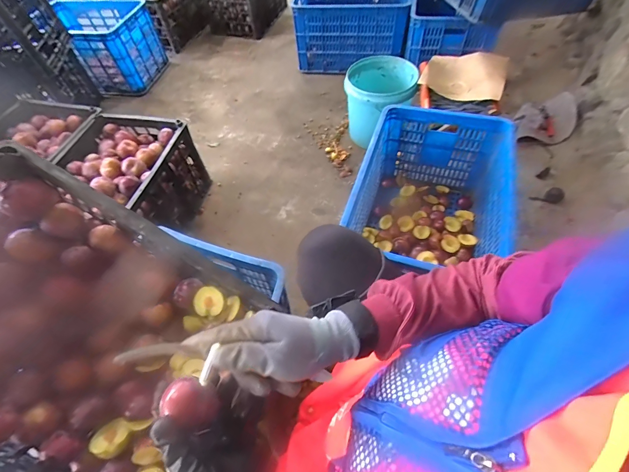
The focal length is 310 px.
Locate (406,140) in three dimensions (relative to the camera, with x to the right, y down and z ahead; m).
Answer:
(0.307, -0.319, 1.044)

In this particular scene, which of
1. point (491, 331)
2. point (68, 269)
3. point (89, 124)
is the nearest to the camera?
point (491, 331)

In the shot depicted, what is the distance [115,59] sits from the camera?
1.524 m

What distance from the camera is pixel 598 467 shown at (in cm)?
13.1

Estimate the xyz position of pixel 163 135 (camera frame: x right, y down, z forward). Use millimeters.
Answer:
(-495, -329, 1026)

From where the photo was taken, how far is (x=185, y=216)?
1134 mm

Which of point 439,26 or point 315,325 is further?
point 439,26

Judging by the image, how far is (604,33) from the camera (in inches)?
45.13

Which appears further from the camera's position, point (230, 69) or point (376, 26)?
point (230, 69)

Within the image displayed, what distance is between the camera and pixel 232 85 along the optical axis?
1.652m

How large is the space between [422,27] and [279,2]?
108.0 centimetres

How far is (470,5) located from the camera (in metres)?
1.061

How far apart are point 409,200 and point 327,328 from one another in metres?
0.830

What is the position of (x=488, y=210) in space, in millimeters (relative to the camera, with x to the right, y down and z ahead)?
(502, -73, 901)

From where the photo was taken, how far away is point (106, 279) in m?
0.523

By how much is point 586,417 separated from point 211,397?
28.1 centimetres

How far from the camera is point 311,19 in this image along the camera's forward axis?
1.442m

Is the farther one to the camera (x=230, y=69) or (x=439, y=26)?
(x=230, y=69)

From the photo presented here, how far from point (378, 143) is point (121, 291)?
87.0cm

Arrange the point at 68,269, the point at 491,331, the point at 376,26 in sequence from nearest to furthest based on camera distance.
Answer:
1. the point at 491,331
2. the point at 68,269
3. the point at 376,26

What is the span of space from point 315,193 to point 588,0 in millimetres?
1201

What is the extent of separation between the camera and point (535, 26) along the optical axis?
124.5 centimetres

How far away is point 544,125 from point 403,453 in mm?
1371
